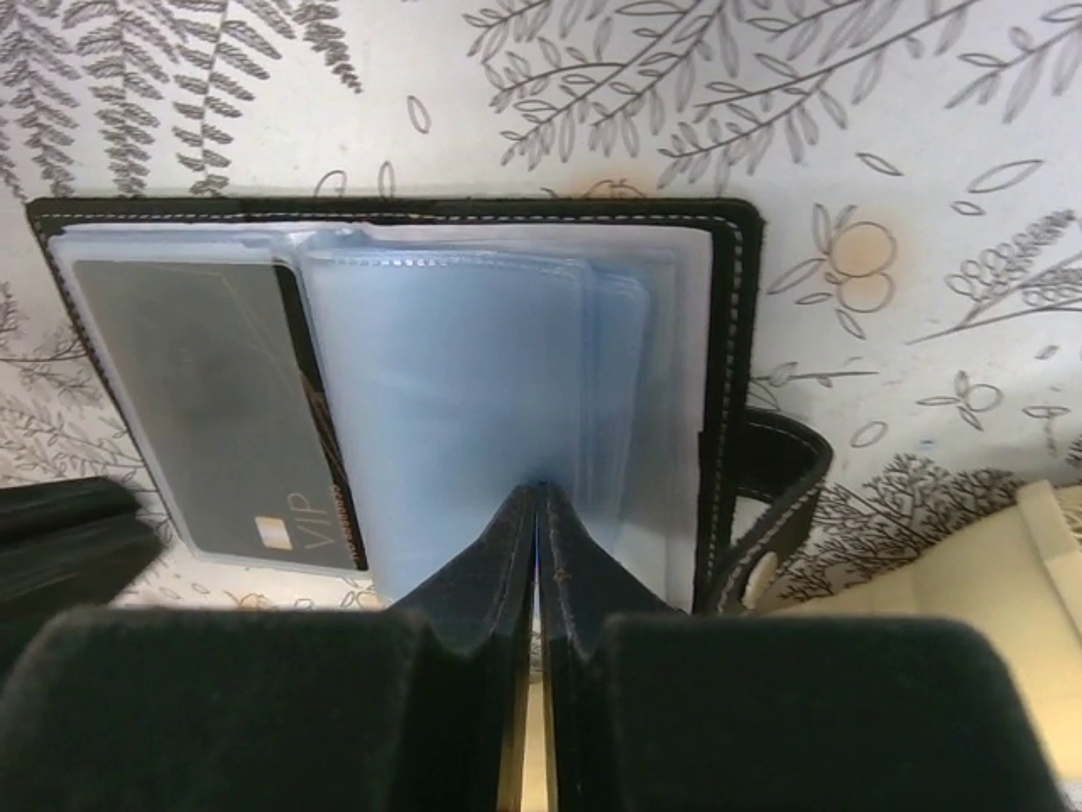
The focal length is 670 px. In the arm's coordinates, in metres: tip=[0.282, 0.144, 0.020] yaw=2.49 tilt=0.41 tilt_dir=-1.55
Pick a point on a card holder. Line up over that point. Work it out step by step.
Card holder: pixel (731, 449)
Spot straight below the gripper: (544, 479)
Offset right in the image ≈ 0.040 m
Offset up in the image ≈ 0.020 m
Image right, in the arm's axes = (cos(yaw), sin(yaw)) = (cos(2.49), sin(2.49)) = (-0.795, 0.606)
Image up, in the arm's axes = (-sin(yaw), cos(yaw)) = (-0.606, -0.795)
Move = offset right · image right + offset up · image up = 0.040 · (-0.795, 0.606) + 0.020 · (-0.606, -0.795) = (-0.044, 0.008) m
Target = tip + move = (0.282, 0.144) + (-0.044, 0.008) = (0.238, 0.152) m
Distance to move = √((-0.044)² + 0.008²) = 0.045 m
Lined up to begin with (within 0.02 m)? 0.045 ≥ 0.02, so no
